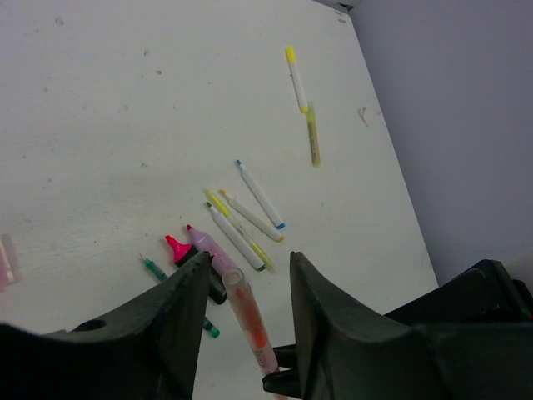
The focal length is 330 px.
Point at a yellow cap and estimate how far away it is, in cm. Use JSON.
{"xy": [291, 56], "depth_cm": 56.8}
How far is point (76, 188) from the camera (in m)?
0.31
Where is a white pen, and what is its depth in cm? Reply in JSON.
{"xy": [248, 178], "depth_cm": 43.7}
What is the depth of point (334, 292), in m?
0.10
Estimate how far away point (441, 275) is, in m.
0.76
